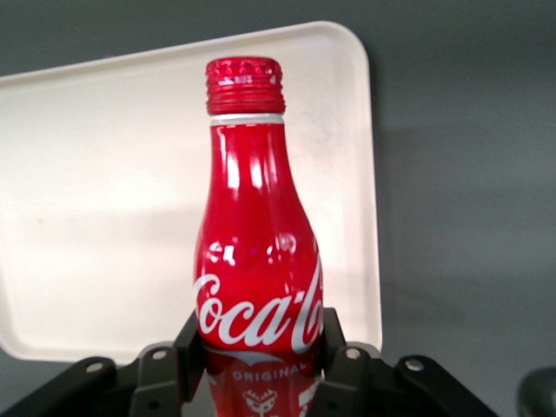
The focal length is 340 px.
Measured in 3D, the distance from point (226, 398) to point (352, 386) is 56 millimeters.
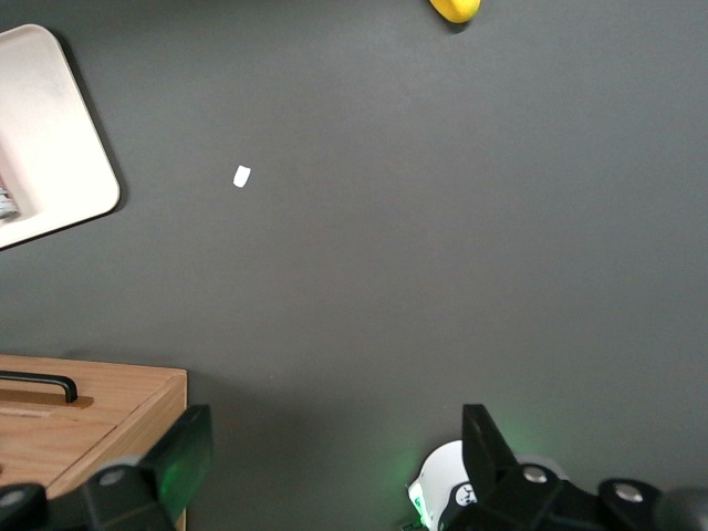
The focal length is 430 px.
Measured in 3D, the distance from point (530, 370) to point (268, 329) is 420 millimeters.
